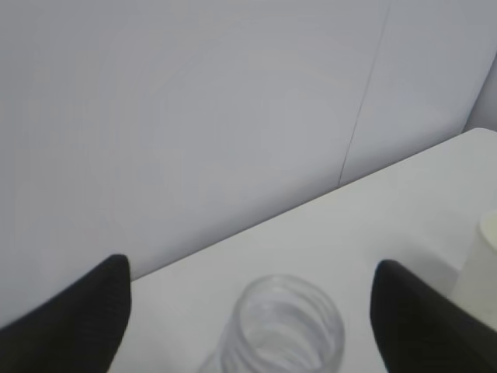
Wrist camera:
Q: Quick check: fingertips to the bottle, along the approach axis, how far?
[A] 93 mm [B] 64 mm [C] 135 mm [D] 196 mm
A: C
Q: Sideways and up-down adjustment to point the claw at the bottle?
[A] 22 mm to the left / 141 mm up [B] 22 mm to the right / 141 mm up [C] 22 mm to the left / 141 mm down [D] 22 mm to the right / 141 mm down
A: D
